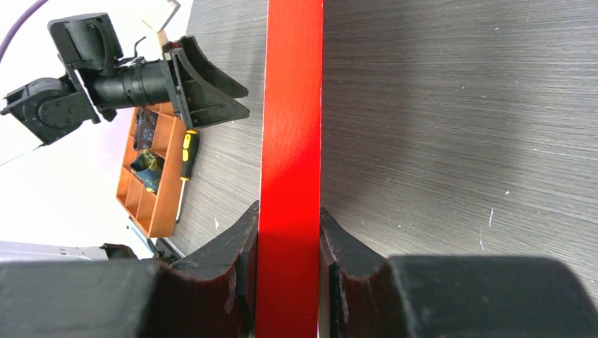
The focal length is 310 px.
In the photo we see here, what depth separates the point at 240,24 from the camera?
22.60 inches

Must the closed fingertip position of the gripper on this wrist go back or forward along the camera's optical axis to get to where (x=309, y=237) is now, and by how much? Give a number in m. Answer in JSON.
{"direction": "back", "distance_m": 0.051}

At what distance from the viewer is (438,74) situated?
31.2 centimetres

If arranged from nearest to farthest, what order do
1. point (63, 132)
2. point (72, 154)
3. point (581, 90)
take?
point (581, 90), point (63, 132), point (72, 154)

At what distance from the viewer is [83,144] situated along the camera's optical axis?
73.2cm

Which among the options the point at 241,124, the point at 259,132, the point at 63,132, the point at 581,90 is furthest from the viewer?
the point at 241,124

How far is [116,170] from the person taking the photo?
799mm

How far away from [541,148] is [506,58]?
87 millimetres

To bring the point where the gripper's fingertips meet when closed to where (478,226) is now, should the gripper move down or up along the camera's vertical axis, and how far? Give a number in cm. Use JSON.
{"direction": "down", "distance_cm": 3.0}

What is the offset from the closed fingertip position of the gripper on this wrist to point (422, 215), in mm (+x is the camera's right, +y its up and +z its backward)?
(132, -25, -158)

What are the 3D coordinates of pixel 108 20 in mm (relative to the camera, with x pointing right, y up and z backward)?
(-230, 188, -372)

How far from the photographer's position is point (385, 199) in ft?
1.108

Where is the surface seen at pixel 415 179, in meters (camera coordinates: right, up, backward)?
(0.125, -0.007, -0.317)

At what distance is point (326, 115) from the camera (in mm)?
408

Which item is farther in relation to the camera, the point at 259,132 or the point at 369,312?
the point at 259,132

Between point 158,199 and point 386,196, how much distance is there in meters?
0.481

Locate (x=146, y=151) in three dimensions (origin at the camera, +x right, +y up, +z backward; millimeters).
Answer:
(-327, 46, -667)

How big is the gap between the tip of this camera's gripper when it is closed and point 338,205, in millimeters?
238

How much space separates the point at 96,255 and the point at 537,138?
24.48 inches

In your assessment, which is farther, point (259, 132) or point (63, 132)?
point (259, 132)

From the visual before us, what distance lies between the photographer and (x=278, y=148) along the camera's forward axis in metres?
0.110

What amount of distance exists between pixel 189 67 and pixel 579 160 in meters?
0.389

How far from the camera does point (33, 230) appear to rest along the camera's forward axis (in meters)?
0.712

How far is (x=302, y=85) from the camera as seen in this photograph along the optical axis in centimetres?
11.2

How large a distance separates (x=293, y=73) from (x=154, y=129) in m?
0.647

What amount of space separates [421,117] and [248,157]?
0.943ft
